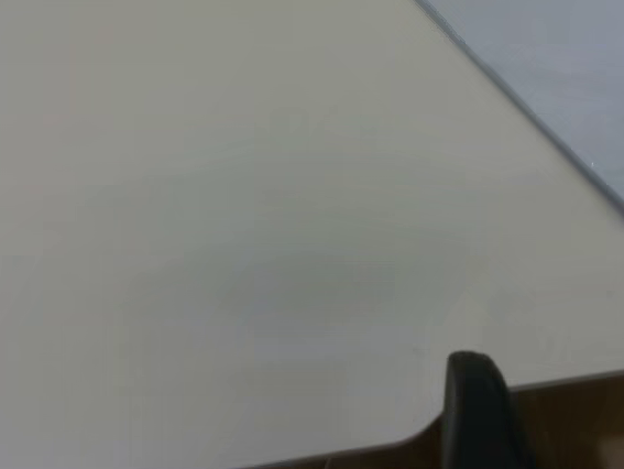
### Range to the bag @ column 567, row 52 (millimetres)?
It's about 586 mm away.

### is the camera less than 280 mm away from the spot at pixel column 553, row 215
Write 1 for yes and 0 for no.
0

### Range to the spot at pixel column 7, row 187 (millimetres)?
I'd say 549 mm.

